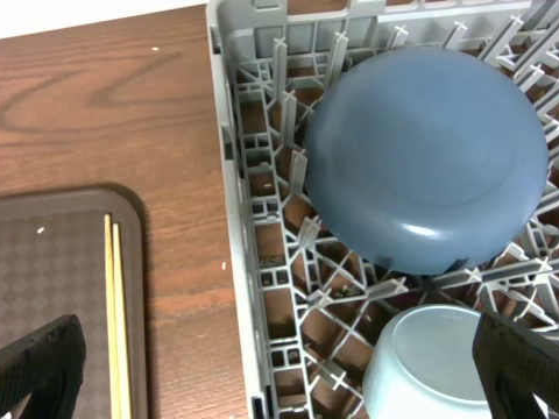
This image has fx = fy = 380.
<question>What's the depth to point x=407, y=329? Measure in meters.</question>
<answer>0.262 meters.</answer>
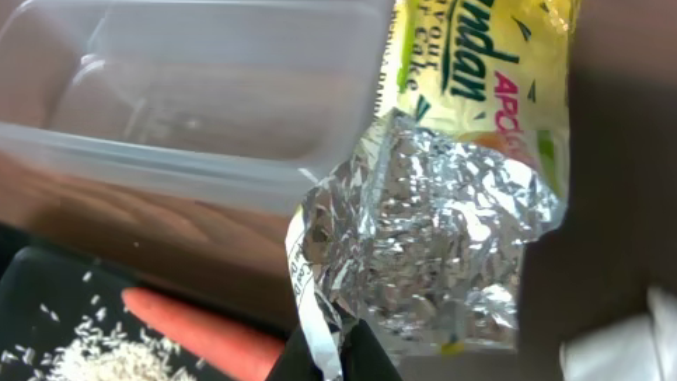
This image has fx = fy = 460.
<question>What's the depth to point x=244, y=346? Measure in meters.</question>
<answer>0.243 meters.</answer>
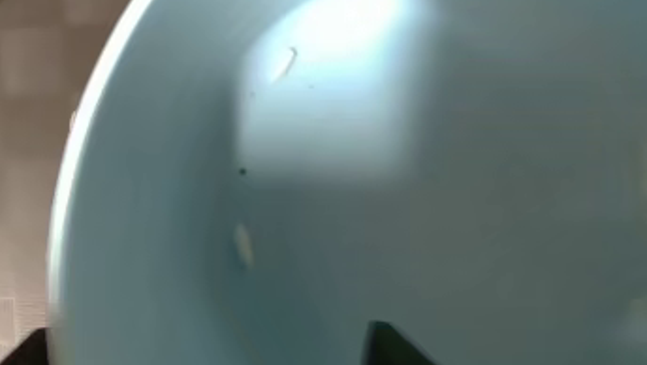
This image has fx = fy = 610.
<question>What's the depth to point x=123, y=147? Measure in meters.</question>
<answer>0.081 meters.</answer>
